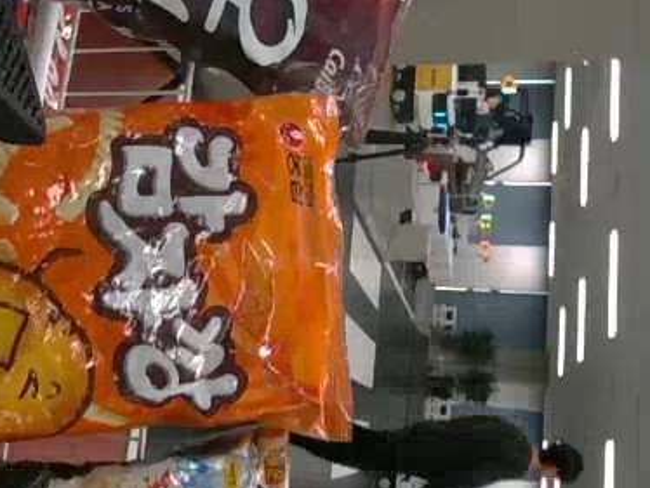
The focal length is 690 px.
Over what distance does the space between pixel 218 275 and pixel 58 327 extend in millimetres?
68

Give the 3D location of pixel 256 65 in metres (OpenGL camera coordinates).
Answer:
(-0.033, 0.086, -0.338)

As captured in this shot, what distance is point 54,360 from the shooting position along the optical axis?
271 millimetres

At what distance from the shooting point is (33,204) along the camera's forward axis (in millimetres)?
271

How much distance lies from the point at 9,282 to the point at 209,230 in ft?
0.269

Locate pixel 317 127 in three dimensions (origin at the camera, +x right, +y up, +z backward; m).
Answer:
(-0.004, 0.054, -0.324)

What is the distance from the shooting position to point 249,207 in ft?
0.985

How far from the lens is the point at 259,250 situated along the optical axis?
29.9 centimetres

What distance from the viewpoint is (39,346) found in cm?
26.9

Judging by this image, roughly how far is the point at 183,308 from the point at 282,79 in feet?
0.424

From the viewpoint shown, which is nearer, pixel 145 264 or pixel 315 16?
pixel 145 264

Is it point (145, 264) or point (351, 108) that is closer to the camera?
point (145, 264)

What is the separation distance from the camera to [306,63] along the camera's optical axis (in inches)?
13.75

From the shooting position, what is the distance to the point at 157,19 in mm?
327

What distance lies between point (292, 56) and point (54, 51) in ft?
0.519

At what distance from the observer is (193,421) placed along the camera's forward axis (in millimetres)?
297

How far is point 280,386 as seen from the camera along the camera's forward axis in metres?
0.302

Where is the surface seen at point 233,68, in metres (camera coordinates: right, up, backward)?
(-0.045, 0.086, -0.342)
